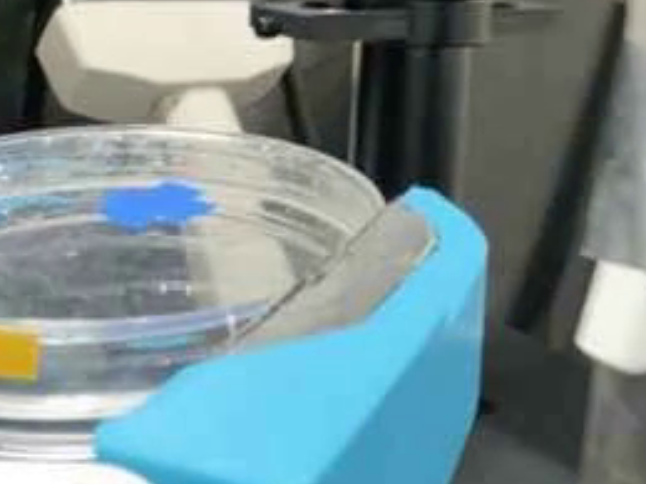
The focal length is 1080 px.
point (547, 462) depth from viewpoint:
40.9 centimeters
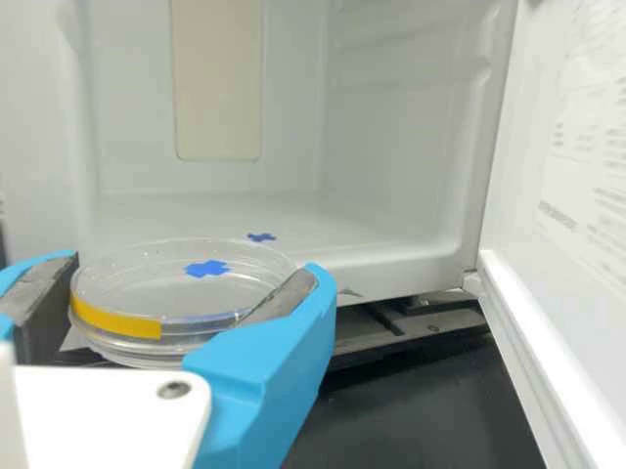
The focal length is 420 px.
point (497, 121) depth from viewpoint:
32.2 centimeters
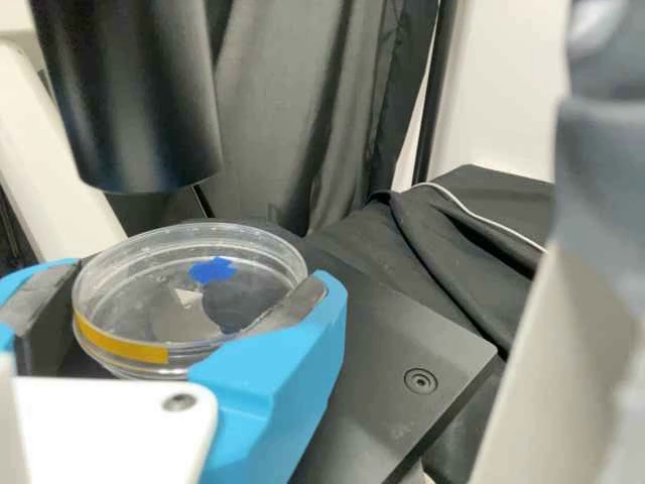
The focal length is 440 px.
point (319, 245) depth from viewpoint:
60.0 centimeters
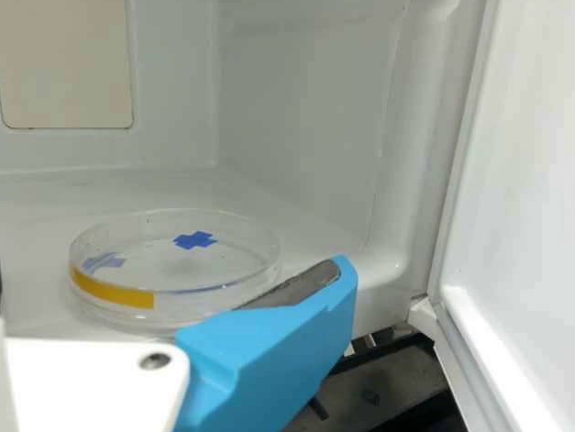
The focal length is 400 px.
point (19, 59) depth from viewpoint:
32.9 centimeters
